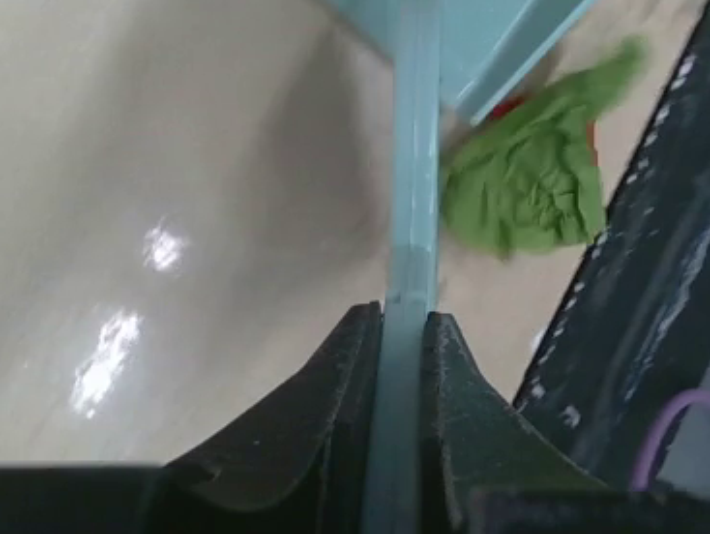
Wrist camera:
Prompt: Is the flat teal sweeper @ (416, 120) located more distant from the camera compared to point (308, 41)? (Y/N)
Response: N.

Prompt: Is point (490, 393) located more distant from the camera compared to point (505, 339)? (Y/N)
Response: N.

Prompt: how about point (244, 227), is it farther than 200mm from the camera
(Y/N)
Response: Y.

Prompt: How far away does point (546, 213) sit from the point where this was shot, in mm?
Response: 318

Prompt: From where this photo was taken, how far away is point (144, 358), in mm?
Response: 283

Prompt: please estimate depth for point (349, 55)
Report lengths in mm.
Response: 281

